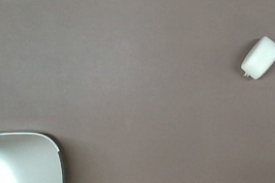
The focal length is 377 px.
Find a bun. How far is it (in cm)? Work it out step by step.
Position in the image: (260, 59)
Edge pixels: (246, 76), (273, 42)
Apparent size = sqrt((273 - 246)^2 + (76 - 42)^2) = 43 px
Physical size: about 6.5 cm
Depth = focal length * physical size / apparent size = 377 * 6.5 / 43 = 57.0 cm
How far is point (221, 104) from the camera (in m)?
0.608
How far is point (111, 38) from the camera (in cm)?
60.6
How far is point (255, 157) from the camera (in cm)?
61.2
